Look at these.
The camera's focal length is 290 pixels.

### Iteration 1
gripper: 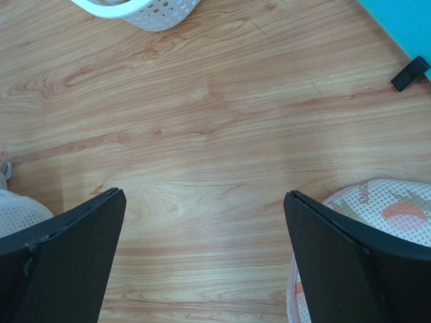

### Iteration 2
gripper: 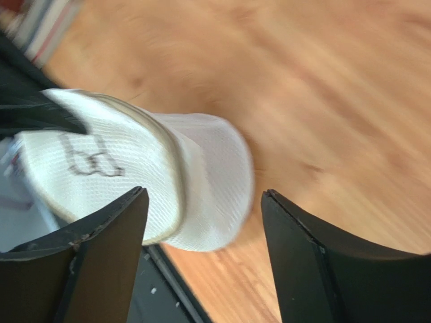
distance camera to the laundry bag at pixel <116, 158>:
21 centimetres
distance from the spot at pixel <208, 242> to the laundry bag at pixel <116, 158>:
14 centimetres
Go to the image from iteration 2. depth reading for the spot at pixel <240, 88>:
34 centimetres
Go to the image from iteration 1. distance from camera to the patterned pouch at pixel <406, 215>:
23 centimetres
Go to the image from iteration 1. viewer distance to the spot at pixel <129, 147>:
35 centimetres
